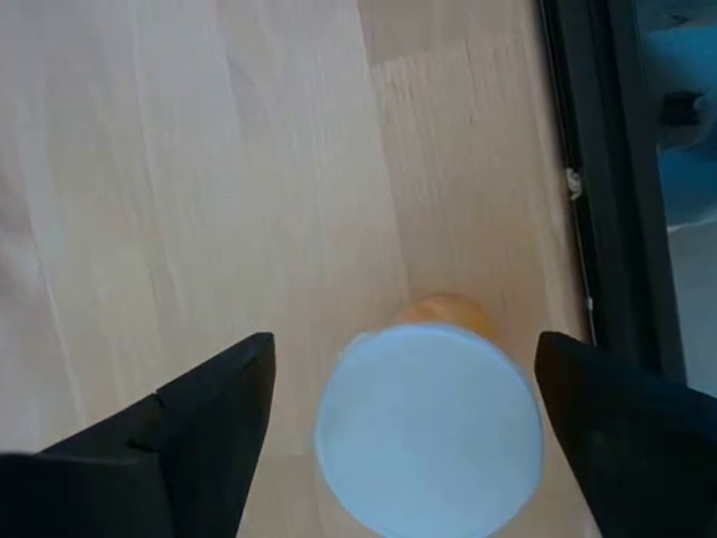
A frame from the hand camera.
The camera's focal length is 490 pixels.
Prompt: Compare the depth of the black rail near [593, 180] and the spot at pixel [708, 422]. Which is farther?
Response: The black rail near [593, 180] is further away.

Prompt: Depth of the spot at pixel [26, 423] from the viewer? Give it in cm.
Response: 19.8 cm from the camera.

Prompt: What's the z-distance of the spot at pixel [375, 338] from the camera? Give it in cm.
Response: It's roughly 9.5 cm from the lens.

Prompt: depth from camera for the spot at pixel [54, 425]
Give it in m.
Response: I'd estimate 0.195 m.

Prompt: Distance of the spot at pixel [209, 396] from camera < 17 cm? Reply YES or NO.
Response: YES

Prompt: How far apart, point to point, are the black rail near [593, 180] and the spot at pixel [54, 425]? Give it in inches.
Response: It comes to 8.7 in.

